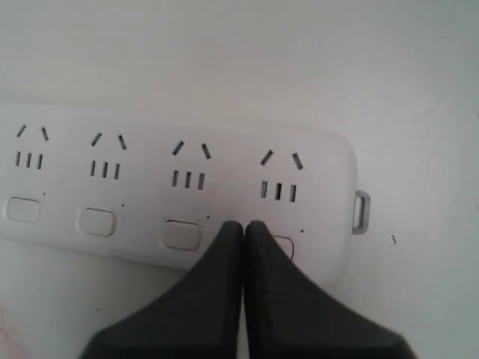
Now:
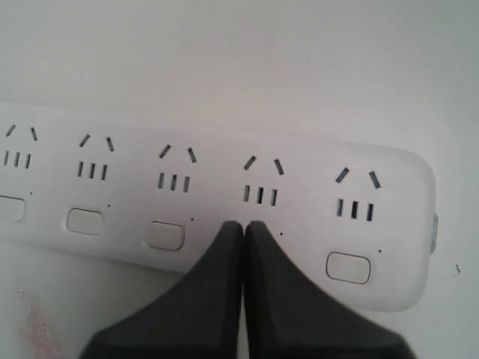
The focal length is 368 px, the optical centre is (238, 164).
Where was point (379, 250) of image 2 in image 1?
[302, 231]
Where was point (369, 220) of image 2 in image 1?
[292, 201]
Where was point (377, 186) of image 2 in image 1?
[300, 167]
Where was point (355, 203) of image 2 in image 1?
[279, 184]
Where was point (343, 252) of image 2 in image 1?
hidden
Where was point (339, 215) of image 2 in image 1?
[263, 196]
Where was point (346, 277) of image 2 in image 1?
hidden
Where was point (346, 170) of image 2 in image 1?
[271, 152]
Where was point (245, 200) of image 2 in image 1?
[174, 185]
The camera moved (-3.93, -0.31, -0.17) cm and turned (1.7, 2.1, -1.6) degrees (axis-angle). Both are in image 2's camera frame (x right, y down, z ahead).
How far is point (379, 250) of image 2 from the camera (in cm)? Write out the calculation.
Match in image 1: (302, 231)
Lens distortion: small
With the camera's turn undone = (302, 231) rotated by (-1.7, -2.1, 1.6) degrees = (286, 244)
Disparity in x = 286 − 379 = -93 px
Pixels from centre = 286 − 238 = 48 px
Depth = (focal length × move right − pixels from centre × move ahead) ÷ disparity = (368 × (-3.93) − 48 × (-0.17)) ÷ (-93) = (-1446.24 − (-8.16)) ÷ (-93) = -1438.08 ÷ (-93) = 15.5 cm
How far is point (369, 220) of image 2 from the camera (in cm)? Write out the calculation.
Match in image 1: (292, 201)
Lens distortion: small
With the camera's turn undone = (292, 201) rotated by (-1.7, -2.1, 1.6) degrees = (277, 213)
Disparity in x = 277 − 369 = -92 px
Pixels from centre = 277 − 238 = 39 px
Depth = (focal length × move right − pixels from centre × move ahead) ÷ disparity = (368 × (-3.93) − 39 × (-0.17)) ÷ (-92) = (-1446.24 − (-6.63)) ÷ (-92) = -1439.61 ÷ (-92) = 15.6 cm
